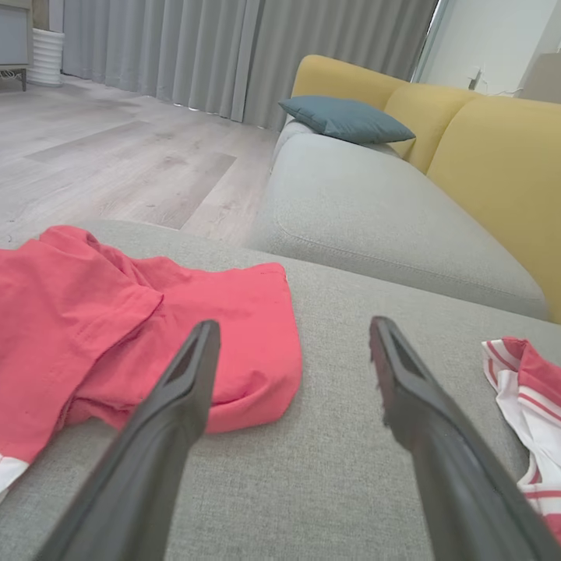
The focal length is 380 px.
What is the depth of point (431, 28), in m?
3.054
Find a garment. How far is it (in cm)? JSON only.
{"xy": [2, 344], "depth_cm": 19.7}
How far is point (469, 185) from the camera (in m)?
1.197
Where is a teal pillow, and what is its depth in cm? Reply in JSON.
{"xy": [345, 119], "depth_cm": 160.6}
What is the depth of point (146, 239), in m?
0.425
